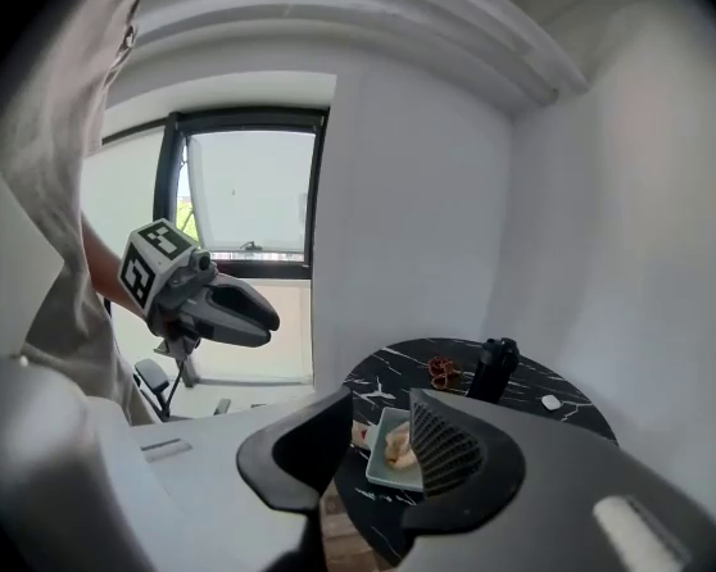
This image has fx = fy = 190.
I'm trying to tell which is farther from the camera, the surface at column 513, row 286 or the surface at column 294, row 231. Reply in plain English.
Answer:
Out of the surface at column 513, row 286 and the surface at column 294, row 231, the one further from the camera is the surface at column 294, row 231.
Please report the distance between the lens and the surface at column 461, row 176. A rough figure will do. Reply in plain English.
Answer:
The estimated depth of the surface at column 461, row 176 from the camera is 80 cm.
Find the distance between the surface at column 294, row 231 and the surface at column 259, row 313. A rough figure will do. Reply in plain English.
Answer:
The estimated distance from the surface at column 259, row 313 to the surface at column 294, row 231 is 113 cm.
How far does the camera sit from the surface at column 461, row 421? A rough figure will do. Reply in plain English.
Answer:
The estimated depth of the surface at column 461, row 421 from the camera is 6 cm.
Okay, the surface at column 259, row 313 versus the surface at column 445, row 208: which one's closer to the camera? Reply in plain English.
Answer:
The surface at column 259, row 313 and the surface at column 445, row 208 differ in depth, and the closer of them is the surface at column 259, row 313.
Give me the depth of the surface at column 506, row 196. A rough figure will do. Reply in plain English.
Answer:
The distance from the camera to the surface at column 506, row 196 is 87 cm.
